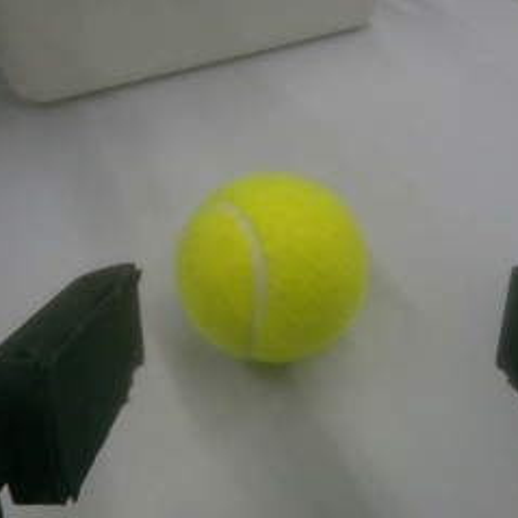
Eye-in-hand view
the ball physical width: 0.06 m
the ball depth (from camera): 0.14 m
